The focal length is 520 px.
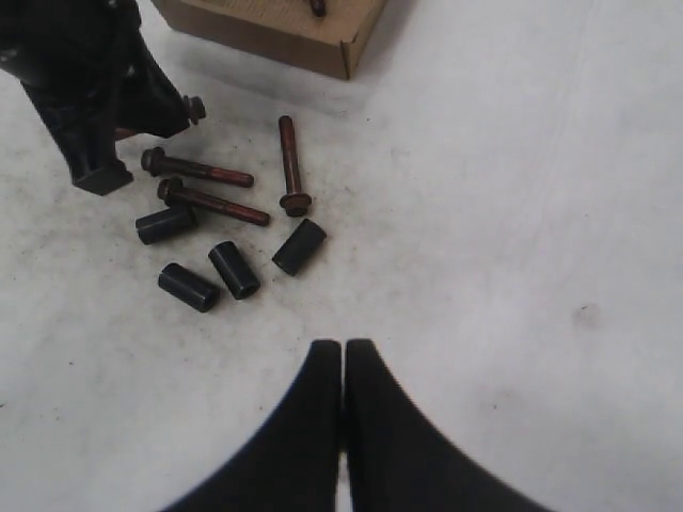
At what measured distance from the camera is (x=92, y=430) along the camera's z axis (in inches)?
12.14

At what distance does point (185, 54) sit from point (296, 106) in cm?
9.9

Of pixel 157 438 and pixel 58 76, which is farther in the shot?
pixel 157 438

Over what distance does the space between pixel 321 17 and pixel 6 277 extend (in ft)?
0.931

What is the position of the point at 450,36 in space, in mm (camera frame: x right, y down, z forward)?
(78, -140, 378)

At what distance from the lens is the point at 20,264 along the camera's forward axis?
1.144 feet

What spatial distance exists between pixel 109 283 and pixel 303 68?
0.199 meters

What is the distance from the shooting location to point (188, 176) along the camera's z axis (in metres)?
0.356

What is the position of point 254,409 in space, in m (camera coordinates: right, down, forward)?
(-0.051, 0.103, 0.304)

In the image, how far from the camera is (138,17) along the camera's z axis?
0.858ft

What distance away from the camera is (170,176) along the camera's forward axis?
36.0cm

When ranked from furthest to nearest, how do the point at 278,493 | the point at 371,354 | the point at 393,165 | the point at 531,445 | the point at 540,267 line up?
1. the point at 393,165
2. the point at 540,267
3. the point at 531,445
4. the point at 371,354
5. the point at 278,493

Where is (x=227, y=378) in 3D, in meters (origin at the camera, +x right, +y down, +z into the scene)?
(-0.068, 0.087, 0.311)

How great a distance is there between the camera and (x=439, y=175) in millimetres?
343

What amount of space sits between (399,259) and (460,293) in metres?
0.042

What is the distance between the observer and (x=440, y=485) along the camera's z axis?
0.064 m

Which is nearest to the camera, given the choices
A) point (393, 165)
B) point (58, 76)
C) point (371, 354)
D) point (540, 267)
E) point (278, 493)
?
point (278, 493)

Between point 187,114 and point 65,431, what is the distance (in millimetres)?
204

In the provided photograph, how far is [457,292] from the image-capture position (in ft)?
1.034

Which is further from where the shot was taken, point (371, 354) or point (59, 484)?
point (59, 484)

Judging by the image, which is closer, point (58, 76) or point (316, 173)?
point (58, 76)

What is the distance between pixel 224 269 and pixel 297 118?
12.0cm

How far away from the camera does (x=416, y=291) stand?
0.318 metres
